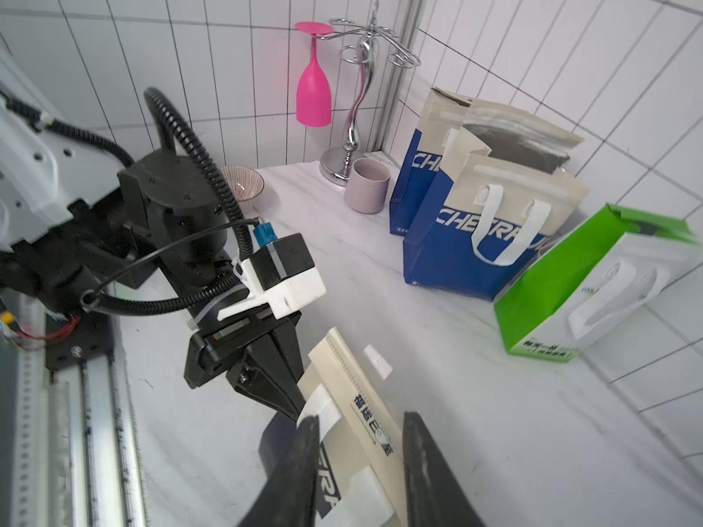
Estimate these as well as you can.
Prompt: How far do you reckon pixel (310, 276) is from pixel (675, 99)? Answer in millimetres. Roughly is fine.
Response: 576 millimetres

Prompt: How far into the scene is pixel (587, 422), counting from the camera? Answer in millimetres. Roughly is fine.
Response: 480 millimetres

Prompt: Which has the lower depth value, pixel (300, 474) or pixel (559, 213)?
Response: pixel (300, 474)

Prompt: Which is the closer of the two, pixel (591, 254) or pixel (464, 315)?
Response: pixel (591, 254)

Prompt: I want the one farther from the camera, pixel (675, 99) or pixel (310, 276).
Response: pixel (675, 99)

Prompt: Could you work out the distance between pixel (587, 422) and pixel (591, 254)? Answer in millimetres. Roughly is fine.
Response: 279 millimetres

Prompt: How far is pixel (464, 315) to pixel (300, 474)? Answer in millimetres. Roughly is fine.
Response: 558 millimetres

